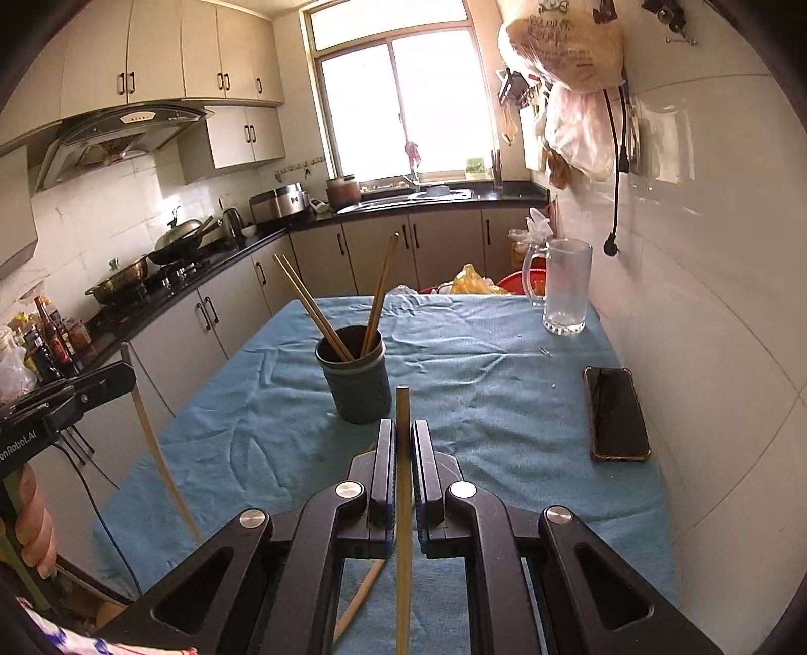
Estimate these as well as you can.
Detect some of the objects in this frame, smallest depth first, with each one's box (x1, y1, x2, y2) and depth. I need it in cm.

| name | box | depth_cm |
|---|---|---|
| black smartphone | [583, 366, 651, 461] | 28.9 |
| dark gray cup | [315, 325, 392, 424] | 35.4 |
| clear glass mug | [522, 239, 593, 335] | 42.1 |
| plastic bag | [545, 85, 622, 181] | 47.6 |
| black power cord | [603, 86, 629, 257] | 56.4 |
| plastic bag | [450, 264, 508, 295] | 92.8 |
| plastic bag | [508, 208, 554, 257] | 111.0 |
| metal cooking pot | [155, 210, 214, 251] | 111.1 |
| metal cooking pot | [147, 216, 221, 266] | 116.4 |
| silver rice cooker | [249, 183, 309, 225] | 154.9 |

